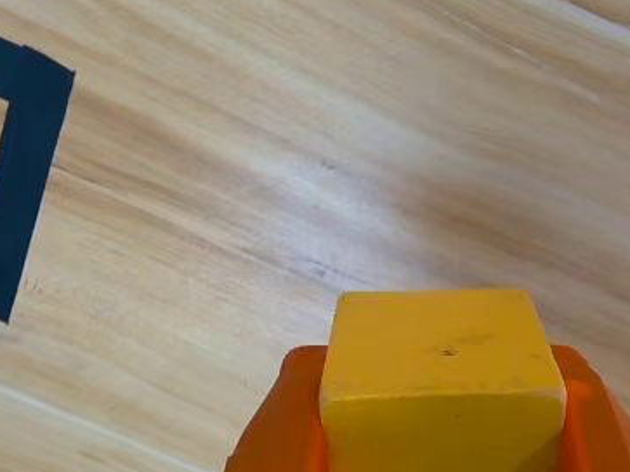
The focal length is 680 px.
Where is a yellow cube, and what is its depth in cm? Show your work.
Position in the image: (443, 386)
Endpoints: (321, 418), (562, 410)
Size in pixels = √((562 − 321)² + (418 − 410)²) = 241 px
Physical size ≈ 4.1 cm
Depth = focal length × physical size / size in pixels = 680 × 4.1 / 241 = 11.6 cm
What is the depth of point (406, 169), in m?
0.239
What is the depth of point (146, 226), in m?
0.252
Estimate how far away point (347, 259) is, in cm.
25.1
